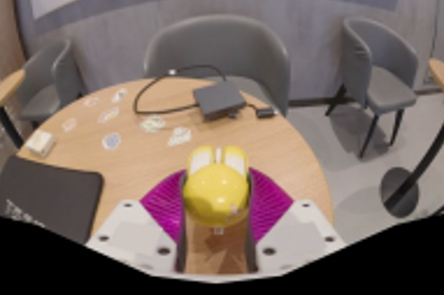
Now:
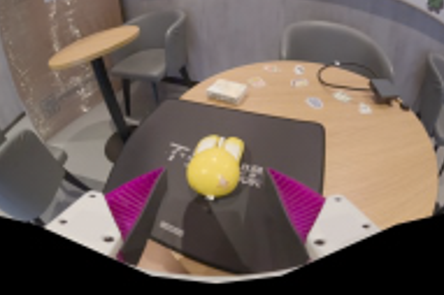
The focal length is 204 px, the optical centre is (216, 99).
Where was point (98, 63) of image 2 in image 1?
[2, 114]
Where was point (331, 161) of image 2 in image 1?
[99, 223]
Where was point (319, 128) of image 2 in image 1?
[98, 180]
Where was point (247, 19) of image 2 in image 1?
[127, 33]
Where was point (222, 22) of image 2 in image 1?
[105, 41]
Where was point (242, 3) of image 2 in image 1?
[120, 17]
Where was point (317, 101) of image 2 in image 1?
[115, 138]
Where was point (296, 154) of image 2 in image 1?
[66, 214]
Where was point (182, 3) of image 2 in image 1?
[68, 31]
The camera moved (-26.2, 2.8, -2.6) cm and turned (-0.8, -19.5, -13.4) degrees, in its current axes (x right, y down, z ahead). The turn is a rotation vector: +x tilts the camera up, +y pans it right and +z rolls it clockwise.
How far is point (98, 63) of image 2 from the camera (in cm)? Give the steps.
In image 1: (2, 114)
Lens distortion: too large to triangulate
Estimated depth ≈ 97.5 cm
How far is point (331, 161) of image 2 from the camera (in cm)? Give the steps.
In image 1: (99, 223)
Lens distortion: too large to triangulate
Estimated depth ≈ 24.3 cm
